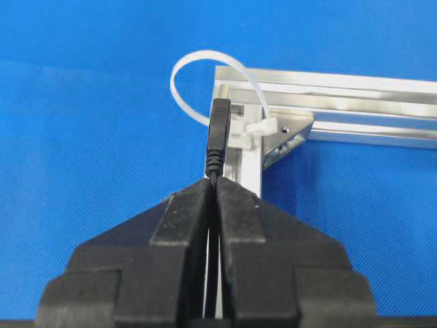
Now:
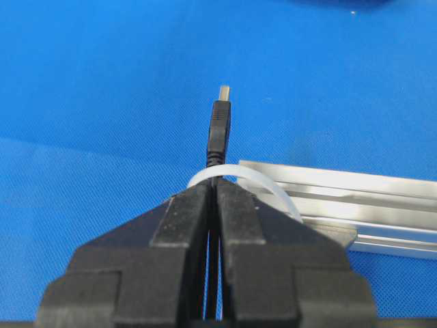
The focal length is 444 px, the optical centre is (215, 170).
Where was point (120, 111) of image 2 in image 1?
[120, 40]
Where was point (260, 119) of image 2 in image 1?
[239, 44]
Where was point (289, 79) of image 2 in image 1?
[264, 12]
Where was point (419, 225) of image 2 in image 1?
[363, 110]
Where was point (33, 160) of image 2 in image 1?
[50, 79]
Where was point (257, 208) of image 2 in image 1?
on the gripper
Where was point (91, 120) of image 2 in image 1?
[96, 47]
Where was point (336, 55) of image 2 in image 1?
out of view
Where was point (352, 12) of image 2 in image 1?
out of view
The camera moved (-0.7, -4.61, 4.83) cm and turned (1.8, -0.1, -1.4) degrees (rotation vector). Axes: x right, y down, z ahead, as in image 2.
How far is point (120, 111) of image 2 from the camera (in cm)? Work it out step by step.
In image 1: (120, 40)
Lens distortion: small
Corrected for the turn = (120, 40) rotated by (-1.8, 0.1, 1.4) degrees = (125, 53)
Parallax in y = 53 − 111 = -58 px
Pixels from centre = 53 − 170 = -117 px
Depth = (focal length × move down − pixels from centre × move ahead) ÷ parallax = (444 × (-4.61) − (-117) × 4.83) ÷ (-58) = (-2046.84 − (-565.11)) ÷ (-58) = -1481.73 ÷ (-58) = 25.5 cm
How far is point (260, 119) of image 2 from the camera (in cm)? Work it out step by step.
In image 1: (239, 44)
Lens distortion: small
Corrected for the turn = (239, 44) rotated by (-1.8, 0.1, 1.4) degrees = (242, 60)
Parallax in y = 60 − 119 = -59 px
Pixels from centre = 60 − 170 = -110 px
Depth = (focal length × move down − pixels from centre × move ahead) ÷ parallax = (444 × (-4.61) − (-110) × 4.83) ÷ (-59) = (-2046.84 − (-531.3)) ÷ (-59) = -1515.54 ÷ (-59) = 25.7 cm
